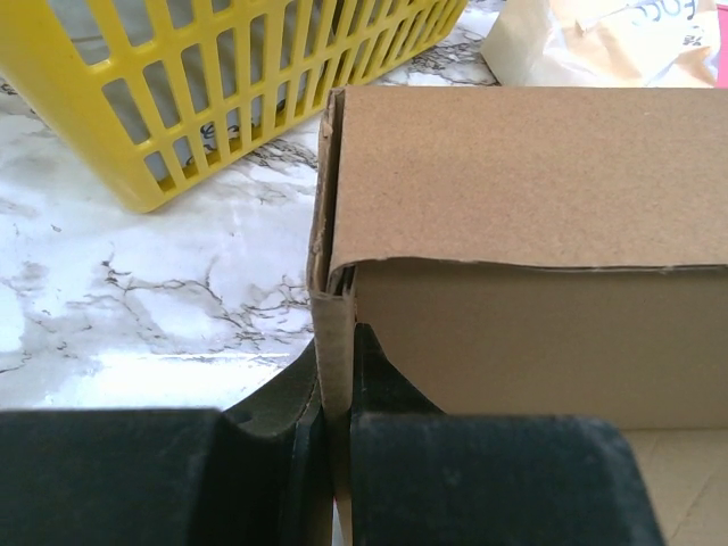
In this image, the depth of point (307, 63) is roughly 219 millimeters.
A straight line from point (408, 314) to point (493, 288) would be 30 millimeters long.
The range from the camera to point (232, 294) is 242 millimeters.
Point (231, 52) lies at roughly 180 millimeters from the camera.
Measured from the camera, the farther of point (528, 215) and point (493, 288) is point (493, 288).
Point (595, 246) is at a depth of 71 millimeters.
A straight line from point (231, 52) to point (307, 63) would be 49 millimeters long.
